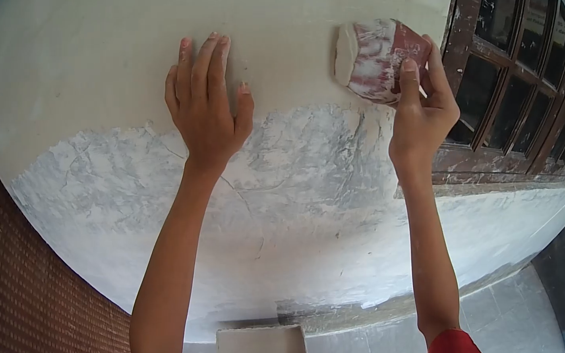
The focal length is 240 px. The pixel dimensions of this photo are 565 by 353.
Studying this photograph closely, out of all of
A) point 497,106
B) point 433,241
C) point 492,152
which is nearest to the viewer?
point 433,241

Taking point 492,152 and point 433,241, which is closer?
point 433,241

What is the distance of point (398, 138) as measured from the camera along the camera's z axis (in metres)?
0.22

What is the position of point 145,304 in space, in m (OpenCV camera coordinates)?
(-0.144, 0.126, 0.197)

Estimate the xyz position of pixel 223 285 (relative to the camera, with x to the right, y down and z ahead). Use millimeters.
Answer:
(-171, 303, 624)

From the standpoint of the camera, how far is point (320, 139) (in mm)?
335

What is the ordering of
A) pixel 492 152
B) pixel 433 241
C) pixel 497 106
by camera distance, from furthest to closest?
pixel 492 152 > pixel 497 106 > pixel 433 241

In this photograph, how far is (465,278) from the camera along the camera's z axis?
0.94 meters

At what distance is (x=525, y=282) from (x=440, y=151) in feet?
7.41

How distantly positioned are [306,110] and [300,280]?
1.634 feet

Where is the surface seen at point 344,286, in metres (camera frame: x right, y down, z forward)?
(0.196, 0.352, 0.710)

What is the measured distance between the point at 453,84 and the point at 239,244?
503 millimetres

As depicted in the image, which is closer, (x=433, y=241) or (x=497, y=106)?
(x=433, y=241)

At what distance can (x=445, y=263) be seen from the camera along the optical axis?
23.5cm

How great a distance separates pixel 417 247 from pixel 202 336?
129.5cm

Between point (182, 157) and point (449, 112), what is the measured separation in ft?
1.10

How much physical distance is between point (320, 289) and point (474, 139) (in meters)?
0.61

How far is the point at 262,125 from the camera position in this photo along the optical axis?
31.3 centimetres

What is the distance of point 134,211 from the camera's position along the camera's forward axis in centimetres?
39.7

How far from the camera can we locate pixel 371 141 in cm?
34.2

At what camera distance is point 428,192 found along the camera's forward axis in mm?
223

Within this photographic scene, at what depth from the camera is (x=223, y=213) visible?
16.53 inches
